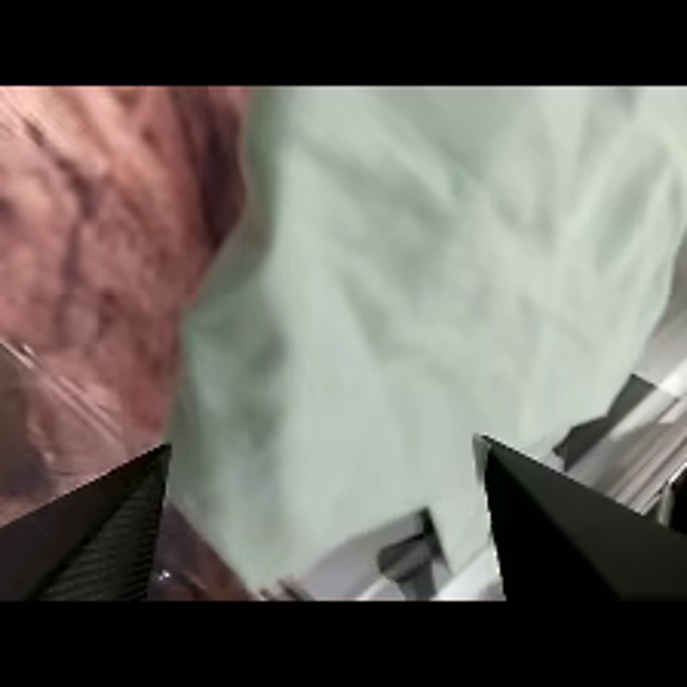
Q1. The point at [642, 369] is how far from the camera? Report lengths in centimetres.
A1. It's about 53.7 cm away.

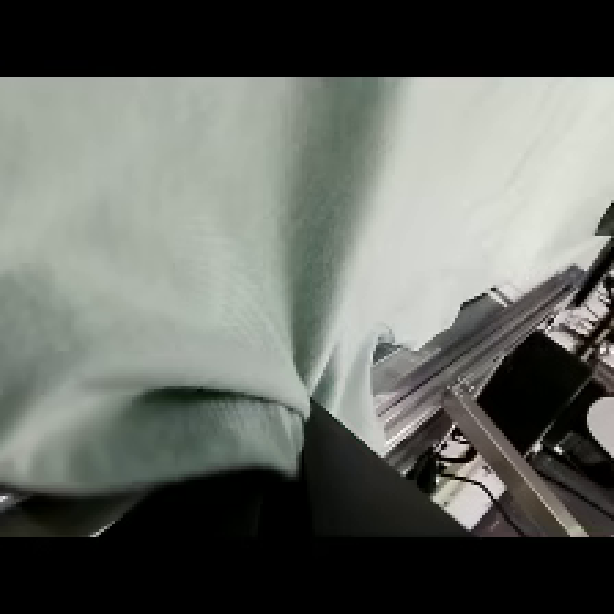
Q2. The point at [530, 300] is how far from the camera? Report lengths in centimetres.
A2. It's about 68.5 cm away.

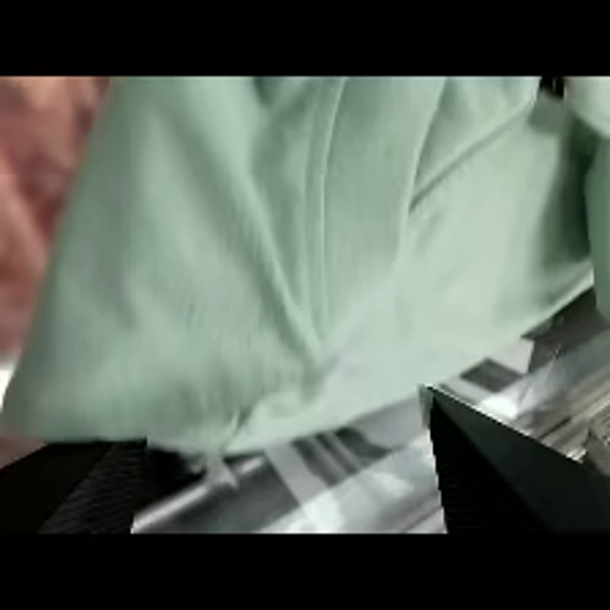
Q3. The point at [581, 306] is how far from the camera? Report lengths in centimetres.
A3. It's about 37.4 cm away.

